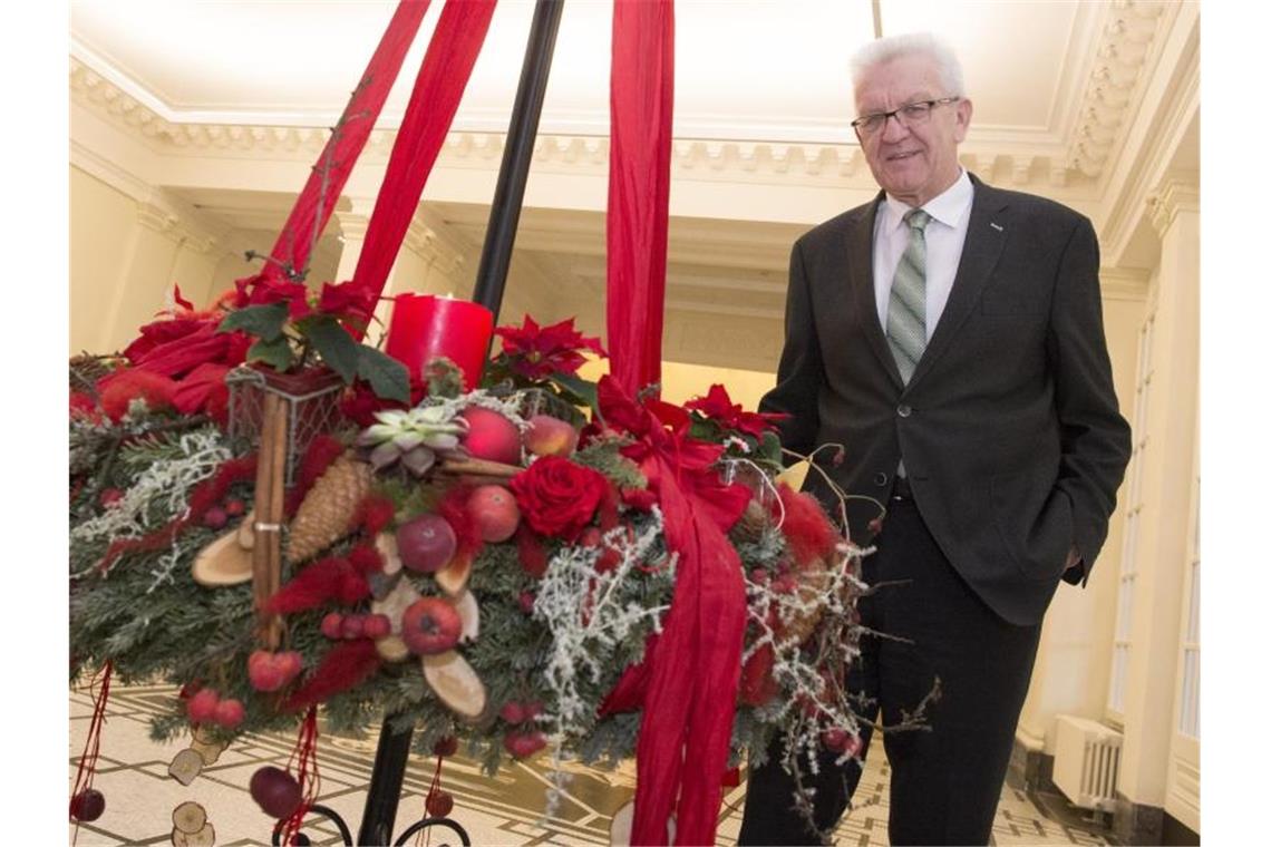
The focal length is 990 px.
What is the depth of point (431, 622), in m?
0.670
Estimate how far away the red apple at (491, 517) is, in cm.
71.0
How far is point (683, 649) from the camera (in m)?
0.737
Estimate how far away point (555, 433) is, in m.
0.806
